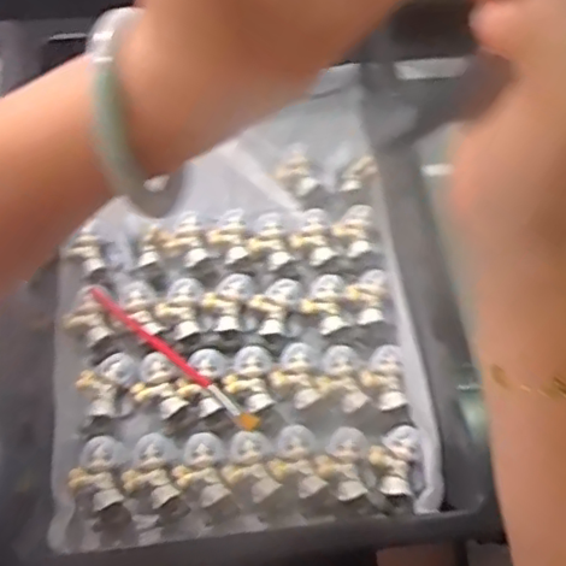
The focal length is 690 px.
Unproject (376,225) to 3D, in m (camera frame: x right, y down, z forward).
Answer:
(0.079, -0.048, 0.587)

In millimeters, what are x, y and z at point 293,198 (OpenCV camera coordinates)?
(9, -76, 626)

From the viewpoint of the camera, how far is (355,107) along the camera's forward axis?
66.0 centimetres

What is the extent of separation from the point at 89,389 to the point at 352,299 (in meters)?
0.21

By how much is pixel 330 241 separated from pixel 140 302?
166 millimetres

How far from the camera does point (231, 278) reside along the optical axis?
554 millimetres

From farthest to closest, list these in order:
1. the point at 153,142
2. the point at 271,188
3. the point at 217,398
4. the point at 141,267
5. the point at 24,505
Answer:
the point at 271,188
the point at 141,267
the point at 217,398
the point at 24,505
the point at 153,142

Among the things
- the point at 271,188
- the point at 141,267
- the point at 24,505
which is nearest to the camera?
the point at 24,505

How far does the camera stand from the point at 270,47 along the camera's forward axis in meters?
0.18

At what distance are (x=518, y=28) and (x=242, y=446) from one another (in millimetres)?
364

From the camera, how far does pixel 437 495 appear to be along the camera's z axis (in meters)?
0.47

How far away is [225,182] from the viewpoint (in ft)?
2.05

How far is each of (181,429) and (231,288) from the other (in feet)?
0.38

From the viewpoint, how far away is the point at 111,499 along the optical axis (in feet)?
1.55

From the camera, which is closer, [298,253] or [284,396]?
[284,396]

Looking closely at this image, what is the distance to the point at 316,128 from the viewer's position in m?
0.66

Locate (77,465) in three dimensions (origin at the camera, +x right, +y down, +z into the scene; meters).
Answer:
(-0.144, 0.128, 0.484)

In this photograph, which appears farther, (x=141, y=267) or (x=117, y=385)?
(x=141, y=267)

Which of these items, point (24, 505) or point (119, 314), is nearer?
point (24, 505)

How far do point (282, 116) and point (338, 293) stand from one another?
7.94 inches

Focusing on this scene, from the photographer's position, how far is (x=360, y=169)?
61.0 centimetres

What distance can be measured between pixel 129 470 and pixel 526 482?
289 millimetres

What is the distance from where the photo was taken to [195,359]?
0.52m
